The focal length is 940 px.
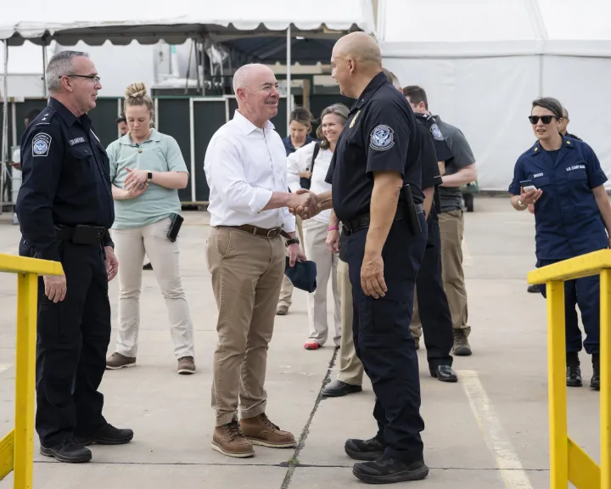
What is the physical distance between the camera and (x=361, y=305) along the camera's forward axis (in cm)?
448

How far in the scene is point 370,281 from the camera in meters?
4.34

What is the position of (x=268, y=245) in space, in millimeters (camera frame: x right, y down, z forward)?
(-191, 7, 4871)

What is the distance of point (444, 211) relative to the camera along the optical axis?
7020 millimetres

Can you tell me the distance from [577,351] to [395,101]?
105 inches

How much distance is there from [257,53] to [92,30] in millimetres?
8340

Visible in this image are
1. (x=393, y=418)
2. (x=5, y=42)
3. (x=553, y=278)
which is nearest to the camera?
(x=553, y=278)

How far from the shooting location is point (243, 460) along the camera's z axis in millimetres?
4715

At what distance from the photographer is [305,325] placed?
328 inches

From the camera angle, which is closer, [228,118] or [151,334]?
[151,334]

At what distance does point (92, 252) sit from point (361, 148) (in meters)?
1.51

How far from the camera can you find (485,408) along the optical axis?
5641 mm

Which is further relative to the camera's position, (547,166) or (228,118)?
(228,118)

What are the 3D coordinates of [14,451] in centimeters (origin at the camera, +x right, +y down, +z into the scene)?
(-105, 75, 341)

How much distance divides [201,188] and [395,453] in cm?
1420

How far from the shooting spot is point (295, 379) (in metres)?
6.39

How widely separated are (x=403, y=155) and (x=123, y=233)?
2.92 m

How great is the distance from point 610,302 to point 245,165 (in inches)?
94.8

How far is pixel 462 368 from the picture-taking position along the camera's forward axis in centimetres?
674

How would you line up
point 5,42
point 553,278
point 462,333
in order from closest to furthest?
point 553,278
point 462,333
point 5,42

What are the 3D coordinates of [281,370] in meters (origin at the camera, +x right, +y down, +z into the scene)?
(-0.17, 0.89, 6.67)

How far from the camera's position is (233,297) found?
4766 mm

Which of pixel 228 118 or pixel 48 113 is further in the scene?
pixel 228 118
